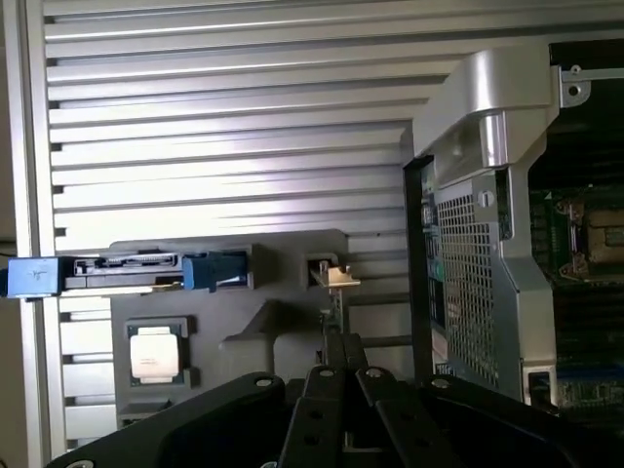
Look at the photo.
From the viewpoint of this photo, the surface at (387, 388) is 10.1 cm away.
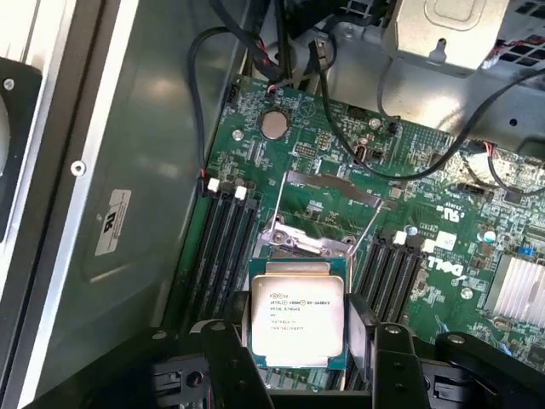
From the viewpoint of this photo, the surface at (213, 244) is 25.2 cm away.
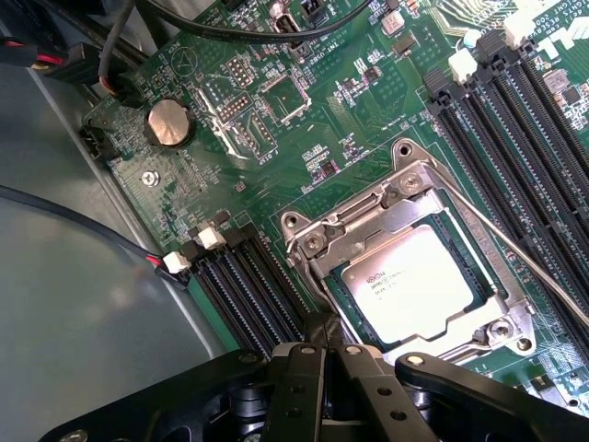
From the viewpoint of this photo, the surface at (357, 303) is 15.3 cm away.
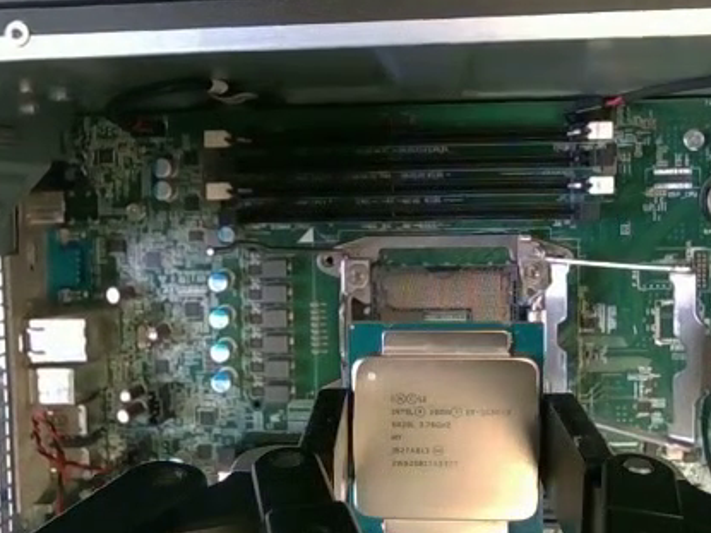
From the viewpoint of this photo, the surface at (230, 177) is 27.4 cm away.
